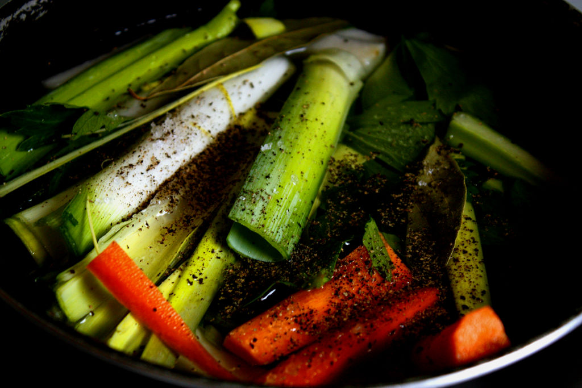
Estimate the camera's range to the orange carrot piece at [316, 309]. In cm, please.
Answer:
Around 17.4 centimeters.
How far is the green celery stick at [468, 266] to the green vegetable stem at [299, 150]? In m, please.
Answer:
Approximately 0.076 meters.
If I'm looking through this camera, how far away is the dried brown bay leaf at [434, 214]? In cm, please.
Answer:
Maybe 19.9 centimeters.
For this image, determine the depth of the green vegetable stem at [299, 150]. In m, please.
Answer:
0.203 meters, roughly.
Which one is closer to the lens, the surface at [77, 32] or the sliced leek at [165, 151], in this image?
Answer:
the sliced leek at [165, 151]
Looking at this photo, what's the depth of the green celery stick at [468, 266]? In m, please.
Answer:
The camera is 0.186 meters from the green celery stick at [468, 266].
